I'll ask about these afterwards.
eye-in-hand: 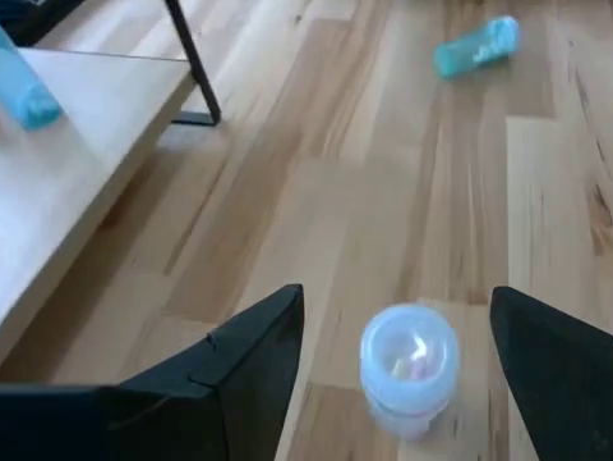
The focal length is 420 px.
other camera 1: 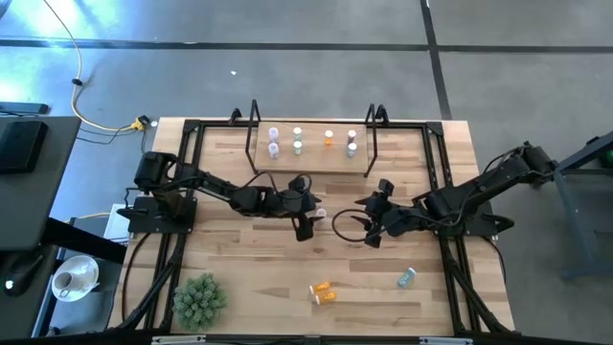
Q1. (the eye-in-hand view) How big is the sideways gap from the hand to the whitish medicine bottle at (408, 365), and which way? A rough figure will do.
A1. Right: 3 mm

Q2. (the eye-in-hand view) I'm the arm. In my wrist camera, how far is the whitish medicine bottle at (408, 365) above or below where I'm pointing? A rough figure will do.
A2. Down: 30 mm

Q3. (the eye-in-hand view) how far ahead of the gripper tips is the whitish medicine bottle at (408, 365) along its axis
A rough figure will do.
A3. Approx. 14 mm

